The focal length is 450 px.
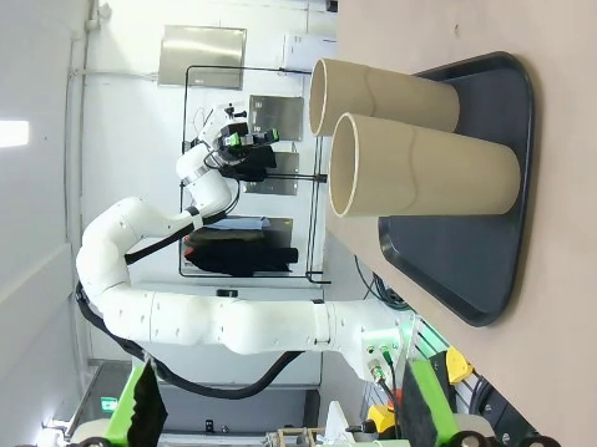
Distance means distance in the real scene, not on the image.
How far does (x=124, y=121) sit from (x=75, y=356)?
2456mm

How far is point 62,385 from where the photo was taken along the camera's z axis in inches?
145.08

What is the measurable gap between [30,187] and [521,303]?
11.923 feet

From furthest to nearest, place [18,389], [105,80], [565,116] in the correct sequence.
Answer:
[105,80]
[18,389]
[565,116]

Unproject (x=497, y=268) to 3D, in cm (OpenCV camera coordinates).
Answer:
(18.4, 4.0, 38.9)

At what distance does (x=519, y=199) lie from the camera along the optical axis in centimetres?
36.3

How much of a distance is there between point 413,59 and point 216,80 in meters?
3.95

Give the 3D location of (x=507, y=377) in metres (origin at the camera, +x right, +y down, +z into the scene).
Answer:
(0.191, 0.137, 0.363)

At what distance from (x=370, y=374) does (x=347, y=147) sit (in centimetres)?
65.4

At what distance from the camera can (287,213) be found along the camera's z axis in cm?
448.0

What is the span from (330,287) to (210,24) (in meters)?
2.89

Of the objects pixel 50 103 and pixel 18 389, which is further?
pixel 50 103

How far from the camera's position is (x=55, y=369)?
11.517 feet

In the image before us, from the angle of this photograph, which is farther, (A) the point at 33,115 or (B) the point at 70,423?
(B) the point at 70,423

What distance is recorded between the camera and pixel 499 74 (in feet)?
1.28

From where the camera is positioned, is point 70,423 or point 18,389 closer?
point 18,389

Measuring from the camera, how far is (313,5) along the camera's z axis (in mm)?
4298

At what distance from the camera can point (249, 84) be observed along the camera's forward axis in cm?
429.5

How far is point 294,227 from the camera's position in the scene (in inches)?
177.04

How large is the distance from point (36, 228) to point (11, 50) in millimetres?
1455

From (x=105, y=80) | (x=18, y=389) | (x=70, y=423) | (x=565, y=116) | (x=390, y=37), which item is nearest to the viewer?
(x=565, y=116)

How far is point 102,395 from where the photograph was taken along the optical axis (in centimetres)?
403.4

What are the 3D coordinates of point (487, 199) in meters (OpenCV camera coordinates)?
(0.163, -0.021, 0.367)
